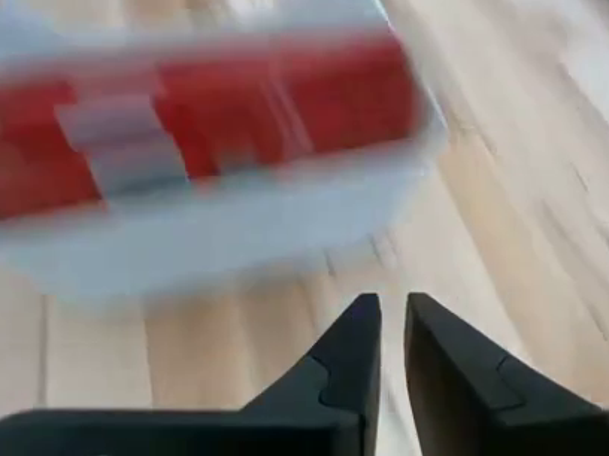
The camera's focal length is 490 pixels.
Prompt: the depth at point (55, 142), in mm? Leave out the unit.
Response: 145

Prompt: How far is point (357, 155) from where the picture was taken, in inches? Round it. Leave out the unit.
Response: 7

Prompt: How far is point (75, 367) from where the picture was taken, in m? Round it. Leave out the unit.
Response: 0.23

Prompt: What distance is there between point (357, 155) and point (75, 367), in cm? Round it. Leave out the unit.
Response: 16

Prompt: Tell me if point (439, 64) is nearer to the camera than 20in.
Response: Yep

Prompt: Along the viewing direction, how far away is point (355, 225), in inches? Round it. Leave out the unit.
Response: 9

